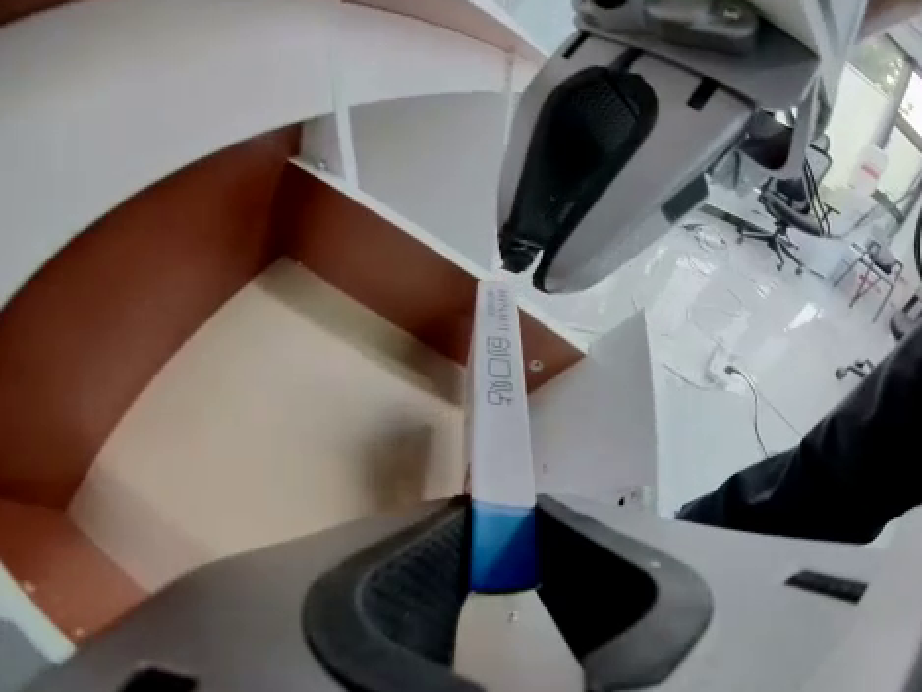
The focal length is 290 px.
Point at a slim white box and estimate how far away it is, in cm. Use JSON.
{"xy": [496, 386], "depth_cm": 12.1}
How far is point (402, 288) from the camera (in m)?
0.219
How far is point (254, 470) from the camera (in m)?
0.149
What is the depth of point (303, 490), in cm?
15.9
